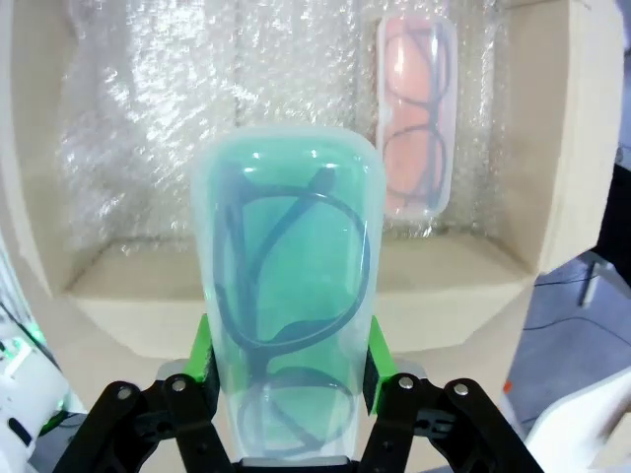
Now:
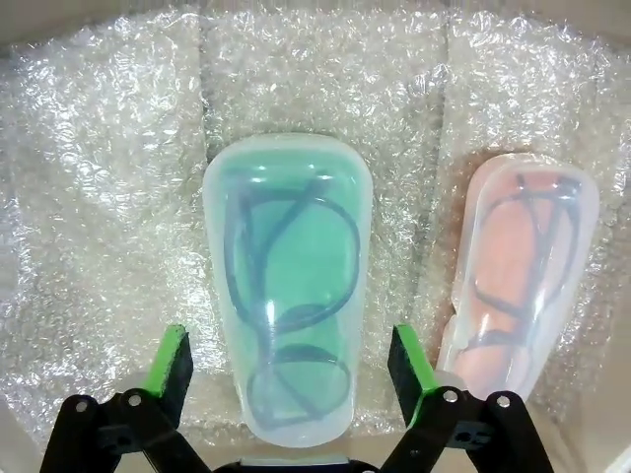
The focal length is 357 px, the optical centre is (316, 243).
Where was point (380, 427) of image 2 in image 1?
hidden
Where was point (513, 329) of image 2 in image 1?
[420, 121]
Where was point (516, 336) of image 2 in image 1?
[424, 127]
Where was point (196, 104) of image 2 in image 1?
out of view
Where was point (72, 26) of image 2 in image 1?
out of view
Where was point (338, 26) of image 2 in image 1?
out of view
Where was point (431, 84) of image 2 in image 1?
out of view
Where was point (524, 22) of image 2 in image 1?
out of view
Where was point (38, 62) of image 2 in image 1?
out of view
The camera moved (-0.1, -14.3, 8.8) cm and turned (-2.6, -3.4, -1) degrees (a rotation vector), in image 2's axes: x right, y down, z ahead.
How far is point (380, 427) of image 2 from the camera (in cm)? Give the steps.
Match in image 1: hidden, so can't triangulate
Depth by eye ≈ 20.5 cm
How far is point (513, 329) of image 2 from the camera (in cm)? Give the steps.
Match in image 1: (420, 121)
Lens distortion: too large to triangulate
Depth by eye ≈ 15.1 cm
